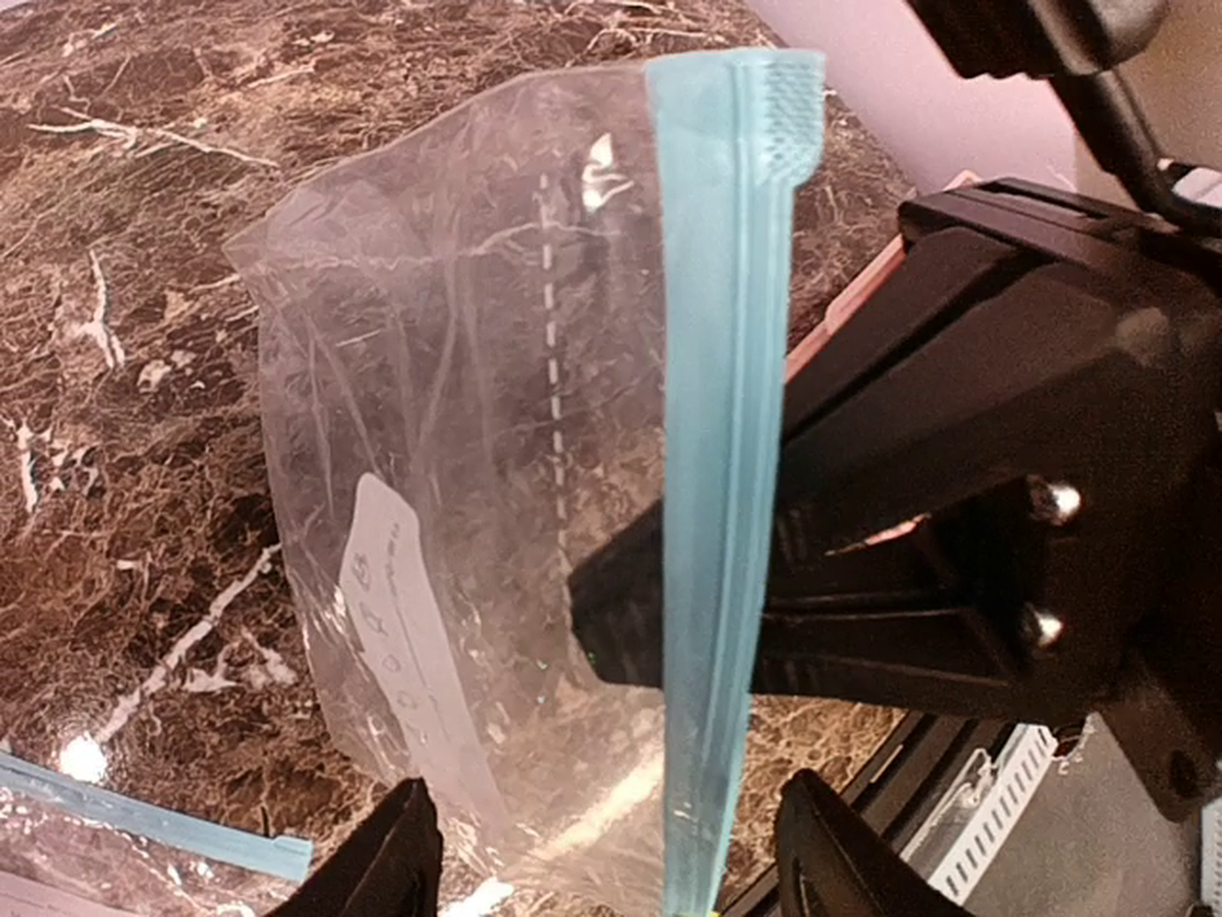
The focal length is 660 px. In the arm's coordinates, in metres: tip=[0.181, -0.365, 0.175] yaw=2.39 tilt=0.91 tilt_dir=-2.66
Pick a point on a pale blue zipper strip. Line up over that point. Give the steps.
Pale blue zipper strip: at (736, 113)
Spot straight below the gripper: (445, 762)
Gap right in the picture: about -0.016 m, ignoring height (the point only appears right of the landing spot because of the viewpoint)
Gap up in the picture: about 0.063 m
Picture right, in the arm's axes = (cos(yaw), sin(yaw)) = (cos(2.39), sin(2.39)) = (-0.731, 0.683)
Picture up, in the arm's axes = (-sin(yaw), cos(yaw)) = (-0.683, -0.731)
Move = gap right * picture right + gap up * picture up = -0.016 * (-0.731, 0.683) + 0.063 * (-0.683, -0.731) = (-0.031, -0.057) m
Target = tip + move = (0.181, -0.365) + (-0.031, -0.057) = (0.150, -0.422) m
Length of the move = sqrt((-0.031)^2 + (-0.057)^2) = 0.065 m
Lined up before moving (within 0.02 m)? 0.065 >= 0.02, so no
